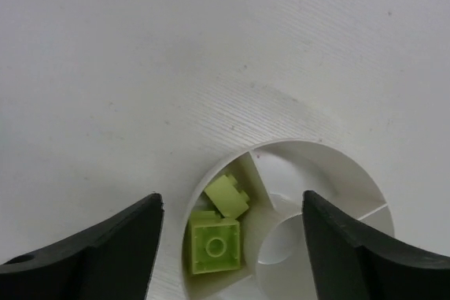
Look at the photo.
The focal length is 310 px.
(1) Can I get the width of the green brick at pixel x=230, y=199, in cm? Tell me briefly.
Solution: Side to side, the width of the green brick at pixel x=230, y=199 is about 2.0 cm.
